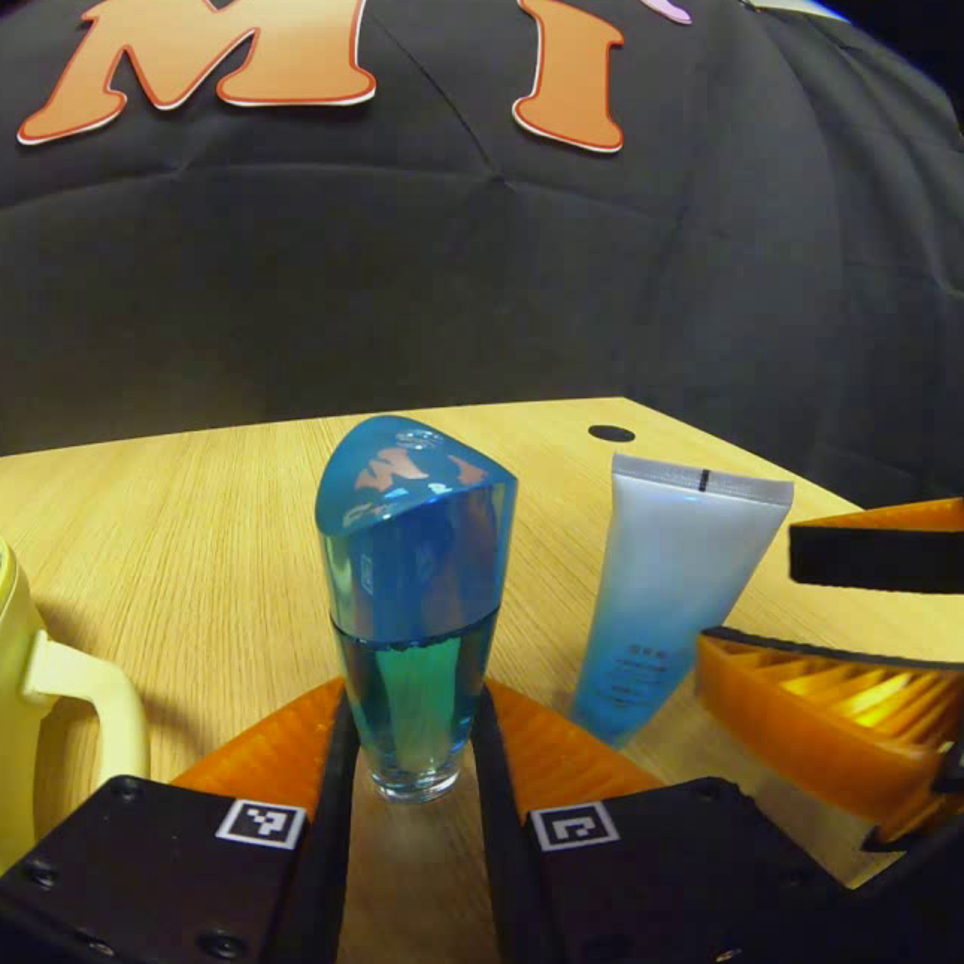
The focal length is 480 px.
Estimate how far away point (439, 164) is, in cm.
41.8
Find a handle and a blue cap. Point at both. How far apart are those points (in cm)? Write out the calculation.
Handle: pixel (66, 672), depth: about 13.6 cm
Blue cap: pixel (417, 493), depth: about 7.8 cm
Gap across the image: about 16.3 cm
Depth gap = 13.6 - 7.8 = 5.8 cm
Straight-line distance = sqrt(gap across the image^2 + depth gap^2) = sqrt(16.3^2 + 5.8^2) = 17.3 cm
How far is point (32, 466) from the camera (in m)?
0.44
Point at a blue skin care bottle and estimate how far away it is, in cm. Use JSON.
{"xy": [696, 518], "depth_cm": 10.8}
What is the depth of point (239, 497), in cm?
39.2
